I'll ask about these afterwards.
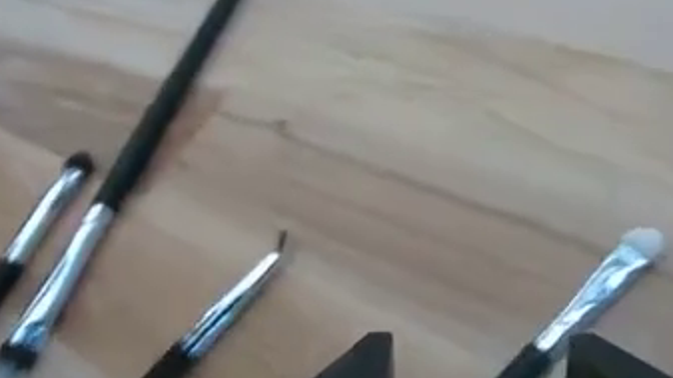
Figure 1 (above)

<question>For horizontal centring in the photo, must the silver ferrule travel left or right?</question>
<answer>right</answer>
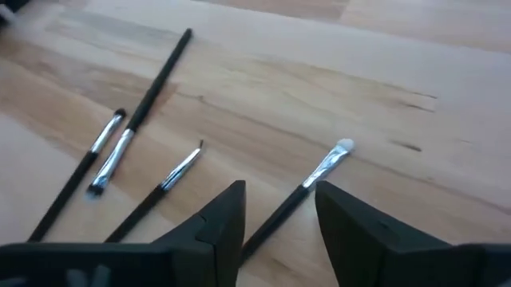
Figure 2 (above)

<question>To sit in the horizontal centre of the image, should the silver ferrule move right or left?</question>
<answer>right</answer>
